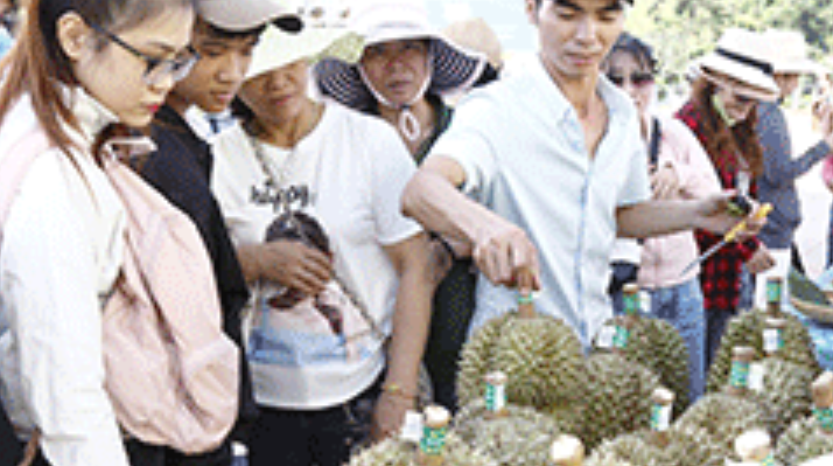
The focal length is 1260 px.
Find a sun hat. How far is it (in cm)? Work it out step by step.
Position in the image: (393, 26)
Edge pixels: (316, 64), (481, 57)
Apparent span = √((481 - 316)² + (64 - 57)²) = 165 px
Actual span ≈ 33.9 cm
Distance = focal length × actual span / apparent span = 1260 × 33.9 / 165 = 258.9 cm
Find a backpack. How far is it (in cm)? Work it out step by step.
Position in the image: (148, 310)
Edge pixels: (40, 131), (218, 443)
Apparent span = √((218 - 40)² + (443 - 131)²) = 359 px
Actual span ≈ 42.0 cm
Distance = focal length × actual span / apparent span = 1260 × 42.0 / 359 = 147.4 cm
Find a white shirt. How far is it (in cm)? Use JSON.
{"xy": [61, 327], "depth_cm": 133.3}
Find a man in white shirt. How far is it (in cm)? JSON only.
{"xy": [554, 152], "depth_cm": 211.4}
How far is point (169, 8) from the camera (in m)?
1.41
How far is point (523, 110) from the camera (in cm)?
209.6
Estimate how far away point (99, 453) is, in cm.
137.2
